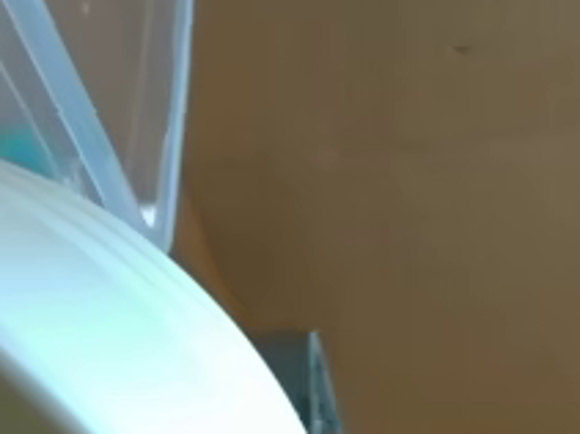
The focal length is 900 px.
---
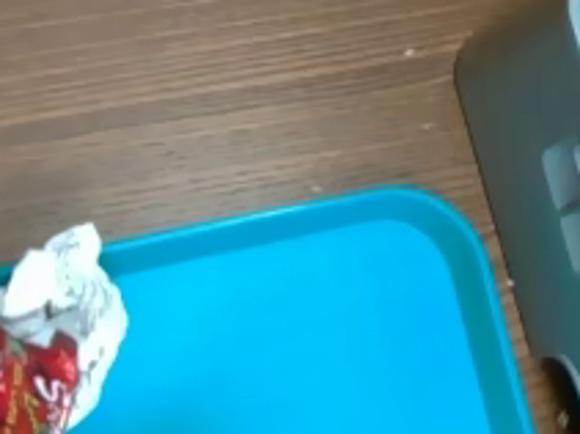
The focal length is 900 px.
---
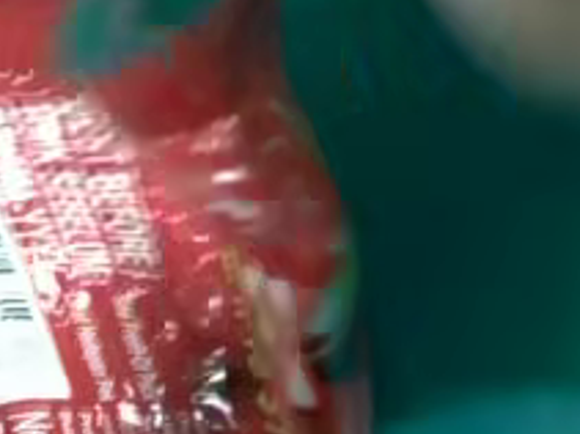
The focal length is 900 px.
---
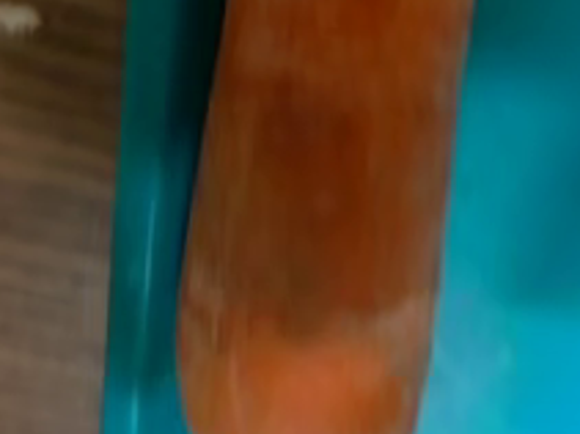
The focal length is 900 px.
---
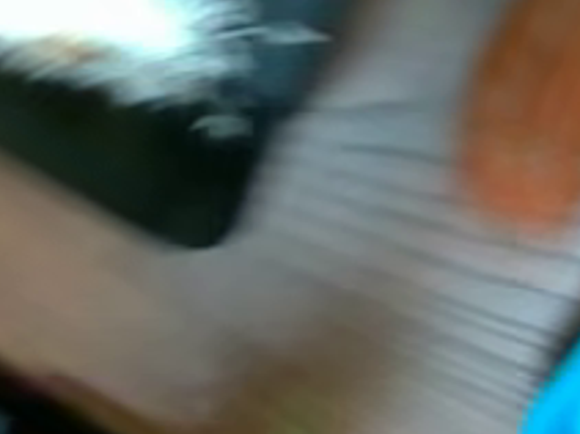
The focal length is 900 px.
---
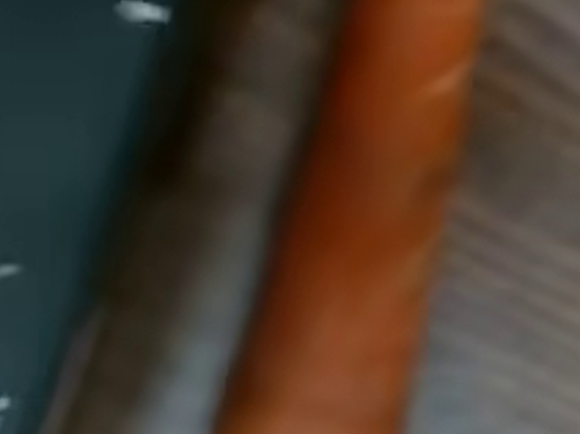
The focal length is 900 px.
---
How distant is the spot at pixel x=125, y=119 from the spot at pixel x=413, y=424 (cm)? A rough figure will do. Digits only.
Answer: 6
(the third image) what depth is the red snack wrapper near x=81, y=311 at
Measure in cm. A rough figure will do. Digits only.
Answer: 9
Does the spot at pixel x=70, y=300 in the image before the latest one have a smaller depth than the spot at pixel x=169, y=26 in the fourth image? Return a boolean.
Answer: false
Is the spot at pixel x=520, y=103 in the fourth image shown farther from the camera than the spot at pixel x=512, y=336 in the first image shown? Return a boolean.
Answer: false
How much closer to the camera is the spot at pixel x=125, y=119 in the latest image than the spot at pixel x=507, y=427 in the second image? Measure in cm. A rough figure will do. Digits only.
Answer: 31
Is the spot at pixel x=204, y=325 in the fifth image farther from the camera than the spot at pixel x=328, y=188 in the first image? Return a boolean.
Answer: false
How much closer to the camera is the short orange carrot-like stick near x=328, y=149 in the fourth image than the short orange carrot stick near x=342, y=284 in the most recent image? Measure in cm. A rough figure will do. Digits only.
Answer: 4
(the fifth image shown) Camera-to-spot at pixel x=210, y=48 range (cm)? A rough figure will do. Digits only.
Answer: 24
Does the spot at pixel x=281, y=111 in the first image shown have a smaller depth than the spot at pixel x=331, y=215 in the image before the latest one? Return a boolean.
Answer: false
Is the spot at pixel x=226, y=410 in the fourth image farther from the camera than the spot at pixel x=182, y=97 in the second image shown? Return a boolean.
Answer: false
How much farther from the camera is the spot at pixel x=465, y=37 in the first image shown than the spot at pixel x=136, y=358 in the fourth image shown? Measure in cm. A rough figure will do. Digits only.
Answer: 56
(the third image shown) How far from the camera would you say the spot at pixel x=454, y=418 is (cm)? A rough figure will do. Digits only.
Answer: 11
